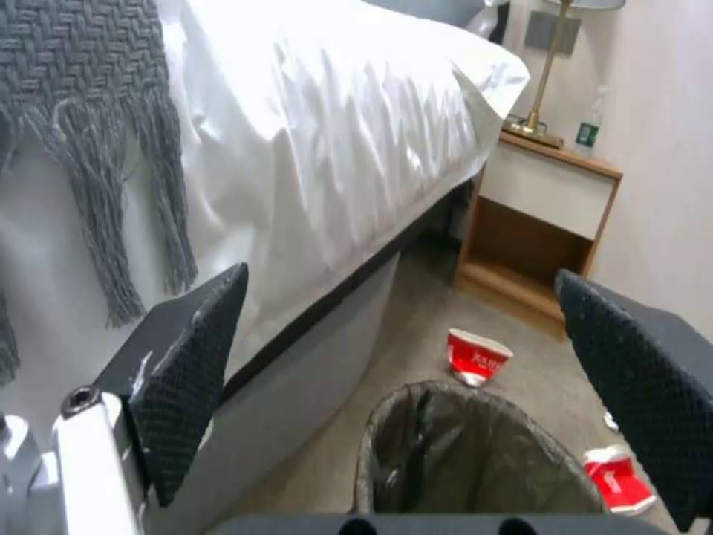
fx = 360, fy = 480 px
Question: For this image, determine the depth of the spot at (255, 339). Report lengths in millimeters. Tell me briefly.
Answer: It's about 352mm away.

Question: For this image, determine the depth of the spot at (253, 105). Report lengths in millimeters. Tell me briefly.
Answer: It's about 275mm away.

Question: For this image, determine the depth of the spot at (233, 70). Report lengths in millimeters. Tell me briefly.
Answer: It's about 258mm away.

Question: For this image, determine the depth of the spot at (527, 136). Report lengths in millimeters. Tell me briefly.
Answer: It's about 1104mm away.

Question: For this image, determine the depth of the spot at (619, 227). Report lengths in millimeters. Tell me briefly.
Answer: It's about 1269mm away.

